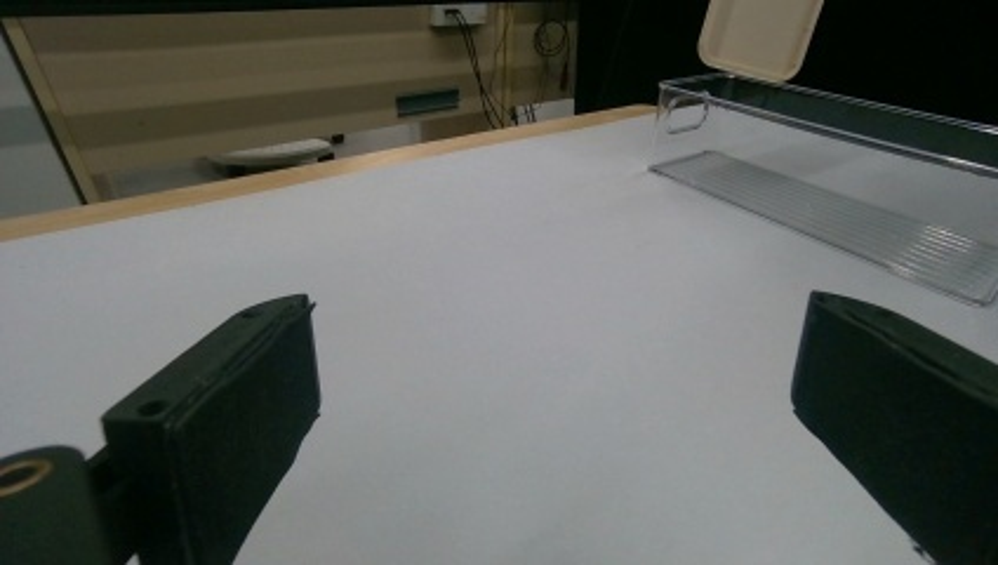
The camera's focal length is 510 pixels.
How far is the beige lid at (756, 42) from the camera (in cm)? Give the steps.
True size ≈ 9.1 cm
Edges: (697, 42), (808, 42)
Size in the image = 808 − 697 = 111 px
Distance = focal length × true size ÷ size in the image = 510 × 9.1 ÷ 111 = 41.8 cm
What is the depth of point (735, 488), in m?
0.18
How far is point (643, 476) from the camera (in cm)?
18.4
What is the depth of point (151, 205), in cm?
41.4
